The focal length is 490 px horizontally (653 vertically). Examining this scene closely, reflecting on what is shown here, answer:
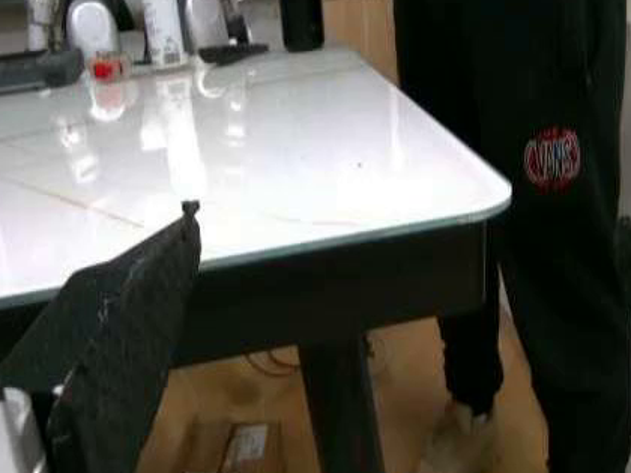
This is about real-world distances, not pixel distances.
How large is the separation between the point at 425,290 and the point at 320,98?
0.270 metres

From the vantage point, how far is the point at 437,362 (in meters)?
1.513

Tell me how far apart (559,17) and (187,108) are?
43.8cm

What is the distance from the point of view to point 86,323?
3.33 inches

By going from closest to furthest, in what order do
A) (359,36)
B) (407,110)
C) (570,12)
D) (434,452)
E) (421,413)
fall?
(407,110)
(570,12)
(434,452)
(421,413)
(359,36)

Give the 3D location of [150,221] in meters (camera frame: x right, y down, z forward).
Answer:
(-0.090, -0.006, 0.275)

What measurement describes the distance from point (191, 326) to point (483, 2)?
1.727ft

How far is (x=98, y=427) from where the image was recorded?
8.2 cm

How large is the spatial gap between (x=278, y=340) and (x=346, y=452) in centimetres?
12.8

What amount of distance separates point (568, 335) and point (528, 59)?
31.2cm

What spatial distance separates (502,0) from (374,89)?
0.759 feet

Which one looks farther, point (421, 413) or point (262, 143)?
point (421, 413)

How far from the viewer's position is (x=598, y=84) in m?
0.574

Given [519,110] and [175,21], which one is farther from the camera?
[175,21]

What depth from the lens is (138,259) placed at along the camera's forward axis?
0.330 ft

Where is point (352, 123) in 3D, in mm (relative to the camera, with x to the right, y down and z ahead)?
(30, -68, 388)

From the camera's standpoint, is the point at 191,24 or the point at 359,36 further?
the point at 359,36

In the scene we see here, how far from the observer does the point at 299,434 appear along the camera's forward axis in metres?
1.355

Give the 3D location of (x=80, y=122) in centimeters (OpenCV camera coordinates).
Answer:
(-24.4, -9.0, 52.6)

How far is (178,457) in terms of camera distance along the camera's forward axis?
1.044 m

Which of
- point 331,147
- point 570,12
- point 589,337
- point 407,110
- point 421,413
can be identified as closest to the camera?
point 331,147

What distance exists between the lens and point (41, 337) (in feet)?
0.274

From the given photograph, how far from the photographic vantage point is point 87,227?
0.925 ft
